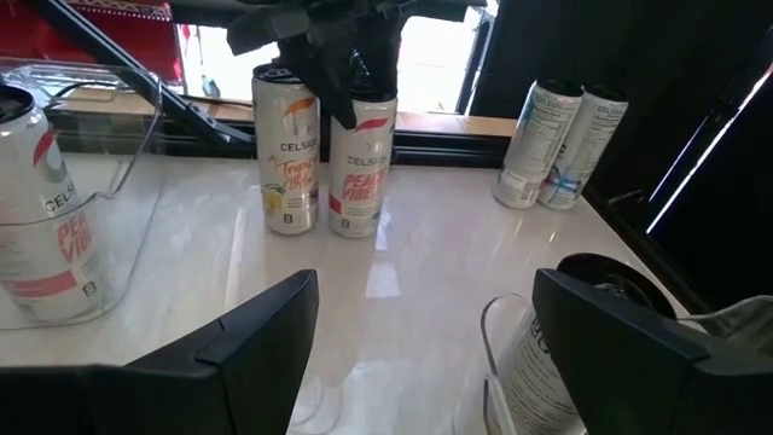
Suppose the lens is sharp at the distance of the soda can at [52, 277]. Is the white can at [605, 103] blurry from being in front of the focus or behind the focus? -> Behind the focus.
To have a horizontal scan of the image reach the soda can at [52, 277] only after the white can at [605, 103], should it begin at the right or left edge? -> Right.
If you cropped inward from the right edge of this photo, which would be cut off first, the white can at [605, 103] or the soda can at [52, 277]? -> The white can.
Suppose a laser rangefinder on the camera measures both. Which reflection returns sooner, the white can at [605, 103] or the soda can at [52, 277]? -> The soda can.
